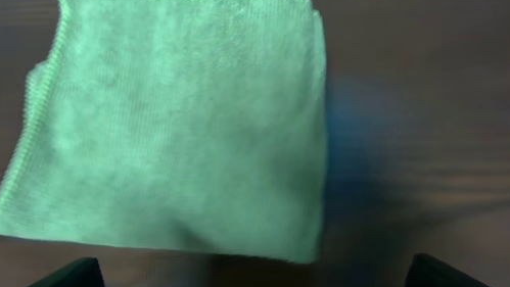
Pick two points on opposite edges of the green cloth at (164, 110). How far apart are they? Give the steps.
Physical size ≈ 15.2 cm
Edges: (26, 99), (323, 124)
Size in the image = sqrt((323 - 26)^2 + (124 - 99)^2) = 298 px
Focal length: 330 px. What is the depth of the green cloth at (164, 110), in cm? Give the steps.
Distance = focal length * physical size / size in the image = 330 * 15.2 / 298 = 16.8 cm
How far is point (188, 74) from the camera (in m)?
0.162
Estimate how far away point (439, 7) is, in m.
0.242
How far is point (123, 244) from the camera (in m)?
0.148
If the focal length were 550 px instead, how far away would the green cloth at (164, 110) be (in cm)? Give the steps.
Distance = focal length * physical size / size in the image = 550 * 15.2 / 298 = 28.1 cm
